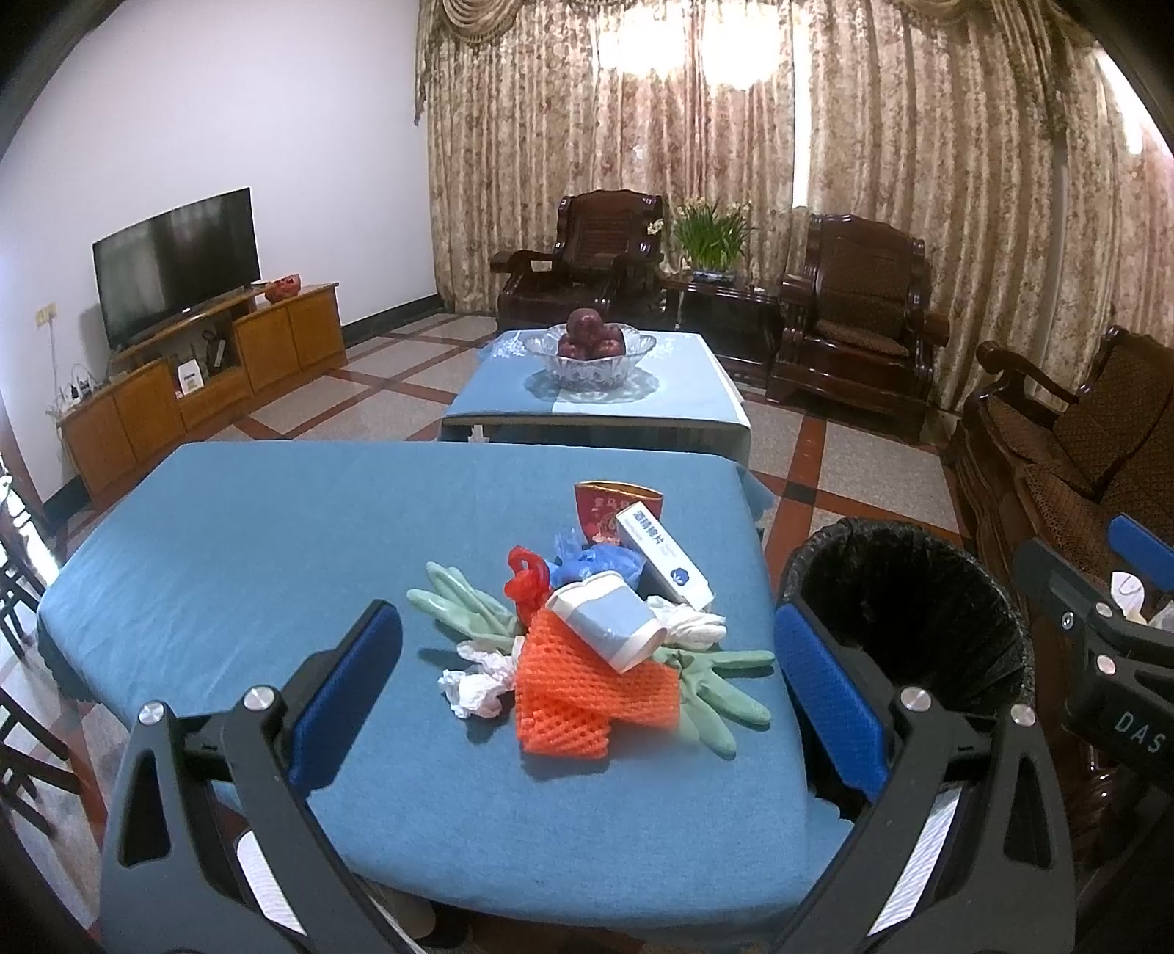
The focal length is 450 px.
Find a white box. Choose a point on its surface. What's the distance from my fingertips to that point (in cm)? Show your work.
Where the fingertips would meet: at (587, 598), depth ≈ 13.1 cm
White box: at (642, 531), depth ≈ 43.3 cm
Forward = object depth - fingertip depth = 43.3 - 13.1 = 30.2 cm
Right of the fingertips ≈ 5.3 cm
Down from the fingertips ≈ 1.4 cm
Total distance = sqrt(forward^2 + right^2 + down^2) = sqrt(30.2^2 + 5.3^2 + 1.4^2) = 30.7 cm
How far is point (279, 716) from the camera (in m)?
0.061
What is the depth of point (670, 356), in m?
1.090
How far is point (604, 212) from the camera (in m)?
2.581
